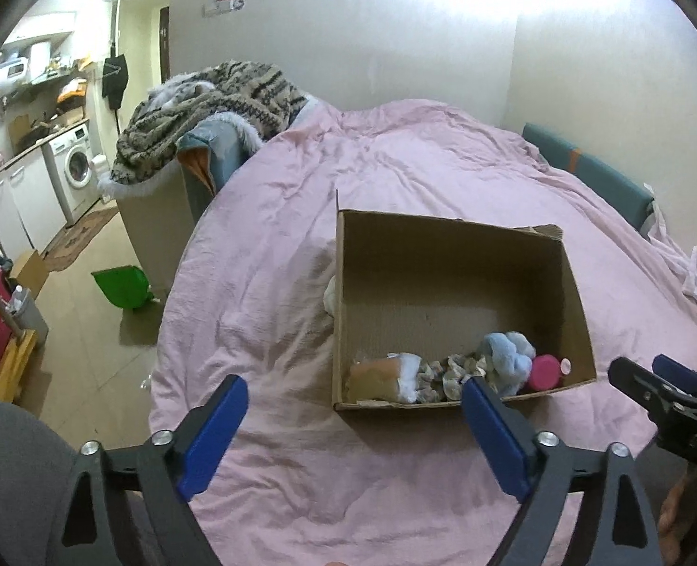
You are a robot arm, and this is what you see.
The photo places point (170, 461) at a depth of 5.7 centimeters.
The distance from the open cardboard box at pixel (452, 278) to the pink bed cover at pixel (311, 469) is 29.1 centimeters.
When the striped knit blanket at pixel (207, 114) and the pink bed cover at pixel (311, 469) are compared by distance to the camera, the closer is the pink bed cover.
